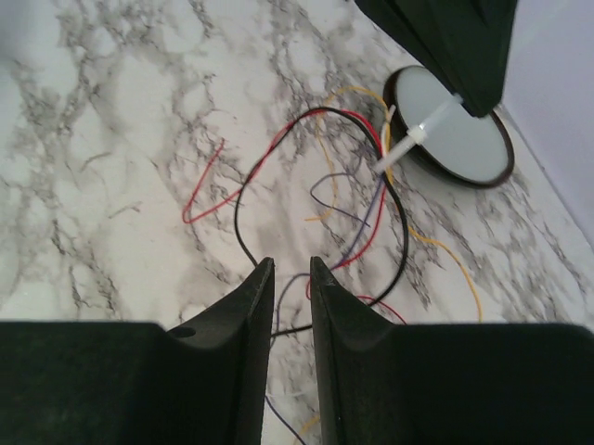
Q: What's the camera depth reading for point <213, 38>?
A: 43 cm.
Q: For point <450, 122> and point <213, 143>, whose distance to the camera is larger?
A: Point <450, 122>.
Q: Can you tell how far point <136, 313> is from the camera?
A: 27 cm.
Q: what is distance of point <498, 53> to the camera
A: 15 cm.
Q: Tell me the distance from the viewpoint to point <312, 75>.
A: 47 cm.
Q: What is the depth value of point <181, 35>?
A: 42 cm.
